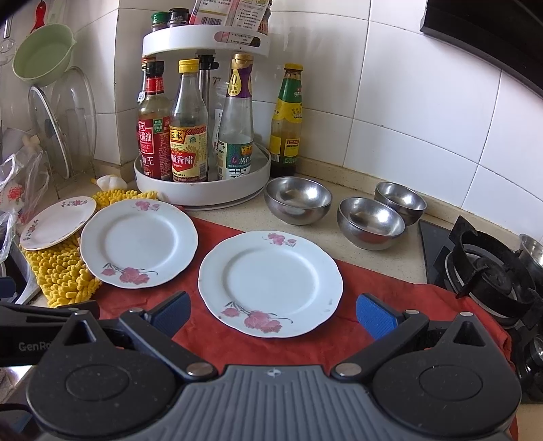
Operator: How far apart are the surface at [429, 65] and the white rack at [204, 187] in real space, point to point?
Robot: 0.533 m
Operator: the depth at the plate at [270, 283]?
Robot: 0.308 m
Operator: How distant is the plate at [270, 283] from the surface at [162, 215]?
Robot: 0.203 m
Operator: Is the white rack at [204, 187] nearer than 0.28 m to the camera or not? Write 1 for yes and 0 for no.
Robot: 0
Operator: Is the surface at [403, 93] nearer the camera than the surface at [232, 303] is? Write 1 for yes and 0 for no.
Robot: 0
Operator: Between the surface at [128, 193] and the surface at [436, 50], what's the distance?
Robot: 0.711 m
